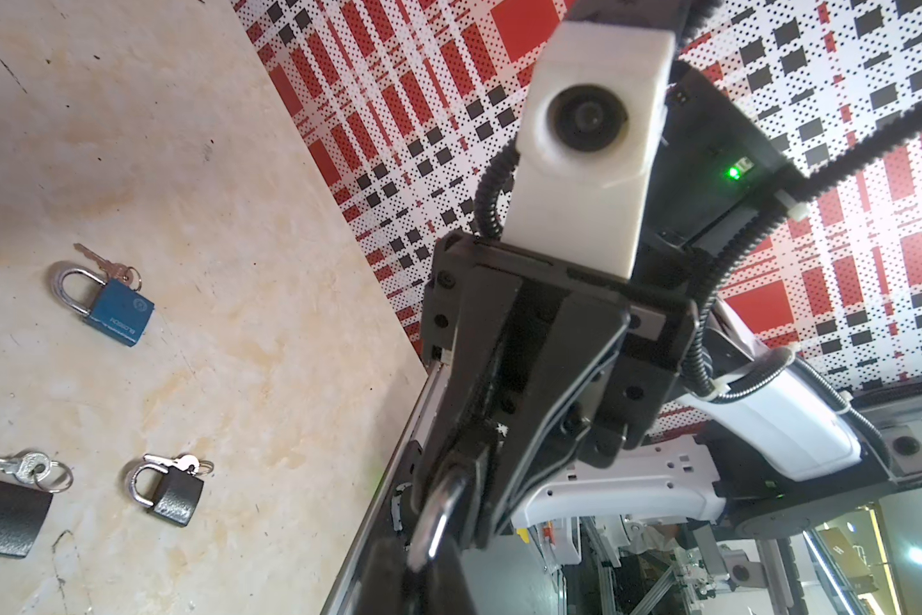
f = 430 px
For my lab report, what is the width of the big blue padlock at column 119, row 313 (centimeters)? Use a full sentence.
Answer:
The estimated width of the big blue padlock at column 119, row 313 is 3.3 cm.
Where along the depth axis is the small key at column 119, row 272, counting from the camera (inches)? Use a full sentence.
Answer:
The depth of the small key at column 119, row 272 is 13.2 in.
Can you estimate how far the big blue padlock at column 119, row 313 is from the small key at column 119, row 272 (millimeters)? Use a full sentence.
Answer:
The real-world distance between the small key at column 119, row 272 and the big blue padlock at column 119, row 313 is approximately 40 mm.
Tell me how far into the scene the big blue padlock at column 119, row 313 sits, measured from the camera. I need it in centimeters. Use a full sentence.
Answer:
From the viewpoint of this photo, the big blue padlock at column 119, row 313 is 31.1 cm away.
